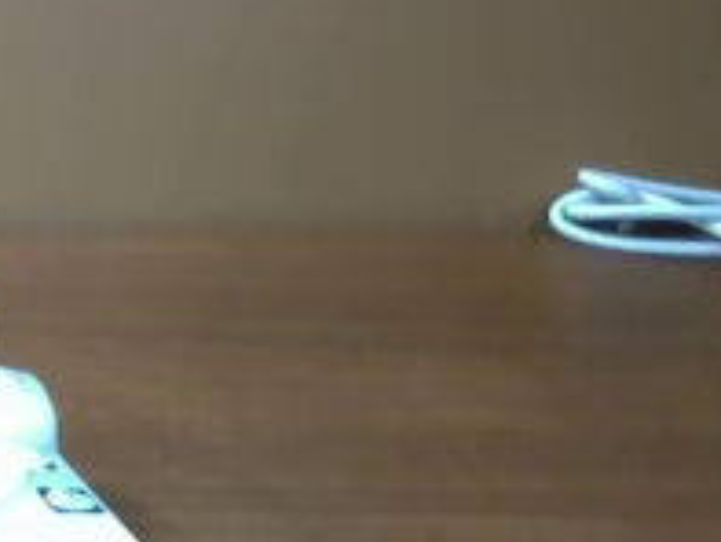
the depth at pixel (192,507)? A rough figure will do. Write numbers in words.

forty-three centimetres

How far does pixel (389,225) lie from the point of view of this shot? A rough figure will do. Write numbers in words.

seventy centimetres

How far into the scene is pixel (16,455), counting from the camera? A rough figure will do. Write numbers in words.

thirty-seven centimetres

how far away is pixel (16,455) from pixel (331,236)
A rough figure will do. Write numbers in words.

thirty-three centimetres

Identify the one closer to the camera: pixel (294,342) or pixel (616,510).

pixel (616,510)

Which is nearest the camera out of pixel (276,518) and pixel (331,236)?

pixel (276,518)

